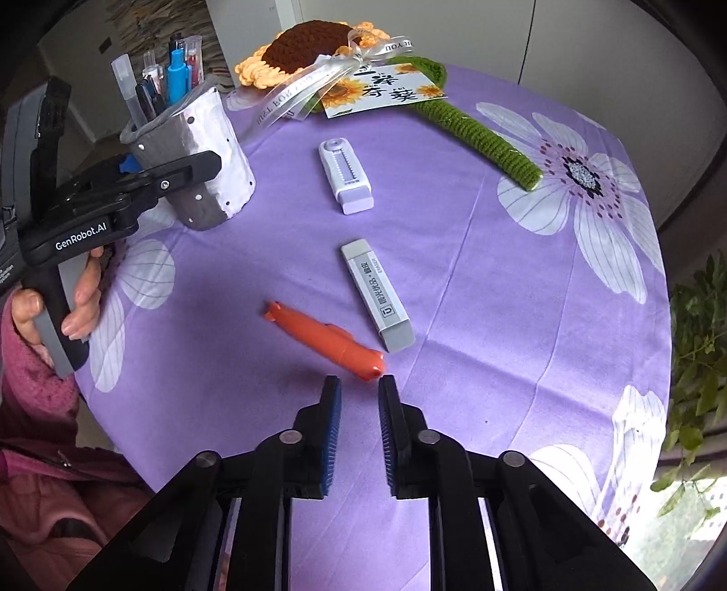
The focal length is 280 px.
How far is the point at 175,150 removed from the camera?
0.12m

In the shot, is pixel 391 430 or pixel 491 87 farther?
pixel 491 87

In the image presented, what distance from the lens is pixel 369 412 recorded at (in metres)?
0.13

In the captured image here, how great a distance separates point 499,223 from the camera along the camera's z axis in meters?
0.17

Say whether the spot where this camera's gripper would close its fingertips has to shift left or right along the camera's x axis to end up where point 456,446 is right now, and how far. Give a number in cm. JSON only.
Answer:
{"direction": "right", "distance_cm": 2.7}

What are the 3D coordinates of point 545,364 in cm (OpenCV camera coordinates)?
(10.2, 3.0, 13.0)

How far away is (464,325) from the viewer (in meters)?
0.14

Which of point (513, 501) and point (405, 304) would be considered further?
point (405, 304)

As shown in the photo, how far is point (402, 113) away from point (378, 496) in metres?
0.31

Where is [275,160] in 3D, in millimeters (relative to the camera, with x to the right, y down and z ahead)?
(-73, -128, 206)

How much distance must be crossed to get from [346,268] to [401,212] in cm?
5.5

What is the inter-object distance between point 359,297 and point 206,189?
12.5cm

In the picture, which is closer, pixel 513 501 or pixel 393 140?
pixel 513 501

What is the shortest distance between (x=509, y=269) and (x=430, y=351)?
0.07m

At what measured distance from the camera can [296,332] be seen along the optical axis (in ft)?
0.47

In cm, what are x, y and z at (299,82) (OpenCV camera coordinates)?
(-5.5, -20.3, 18.4)

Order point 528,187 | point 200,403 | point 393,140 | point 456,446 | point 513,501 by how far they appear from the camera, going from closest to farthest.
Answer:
point 513,501 < point 456,446 < point 200,403 < point 528,187 < point 393,140

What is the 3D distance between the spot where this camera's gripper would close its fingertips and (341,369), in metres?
0.02

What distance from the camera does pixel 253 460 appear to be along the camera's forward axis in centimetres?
7.3

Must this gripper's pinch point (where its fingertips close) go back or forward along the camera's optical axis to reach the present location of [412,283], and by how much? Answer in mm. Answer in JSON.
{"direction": "forward", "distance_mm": 24}

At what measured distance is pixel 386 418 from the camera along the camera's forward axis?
93mm

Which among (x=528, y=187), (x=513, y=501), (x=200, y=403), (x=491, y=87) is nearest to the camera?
(x=513, y=501)

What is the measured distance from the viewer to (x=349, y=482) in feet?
0.39

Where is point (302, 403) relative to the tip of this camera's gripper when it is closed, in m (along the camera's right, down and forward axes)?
(-0.030, 0.010, 0.004)

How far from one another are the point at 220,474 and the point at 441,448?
65 mm

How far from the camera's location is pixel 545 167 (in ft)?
0.63

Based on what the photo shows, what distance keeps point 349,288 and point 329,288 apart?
0.43 inches
